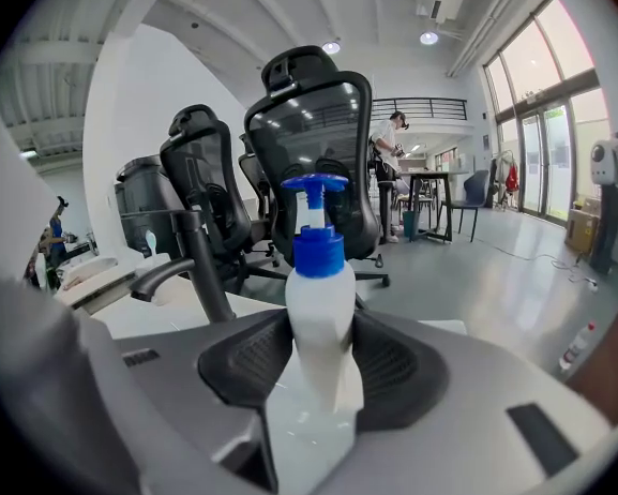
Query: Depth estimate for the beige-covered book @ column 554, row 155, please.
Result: I can't tell, because I don't see any beige-covered book.
